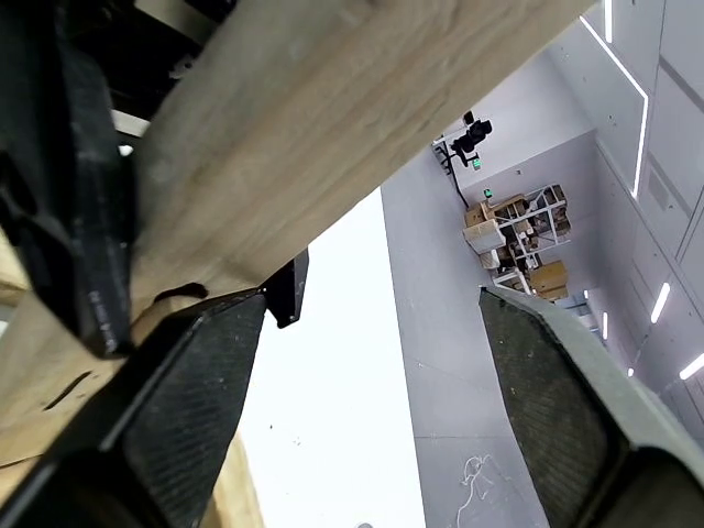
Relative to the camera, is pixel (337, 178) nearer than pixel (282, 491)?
Yes
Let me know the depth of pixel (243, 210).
About 3 in
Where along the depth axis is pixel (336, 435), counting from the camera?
About 11 in
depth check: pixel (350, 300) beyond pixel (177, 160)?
Yes
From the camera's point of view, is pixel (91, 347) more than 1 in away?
Yes
